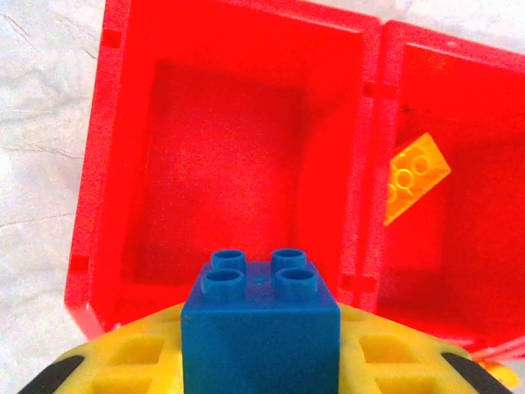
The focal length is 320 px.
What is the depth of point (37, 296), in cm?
19.2
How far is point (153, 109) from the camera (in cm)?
19.9
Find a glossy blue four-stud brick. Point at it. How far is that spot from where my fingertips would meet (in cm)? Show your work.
Where the fingertips would meet: at (260, 320), depth ~ 9.3 cm
Glossy blue four-stud brick: at (261, 324), depth ~ 5.9 cm
Forward = object depth - fingertip depth = 5.9 - 9.3 = -3.4 cm
Right of the fingertips ~ 0.0 cm
Down from the fingertips ~ -1.2 cm
Straight-line distance = sqrt(forward**2 + right**2 + down**2) = sqrt((-3.4)**2 + 0.0**2 + (-1.2)**2) = 3.6 cm
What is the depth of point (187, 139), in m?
0.206
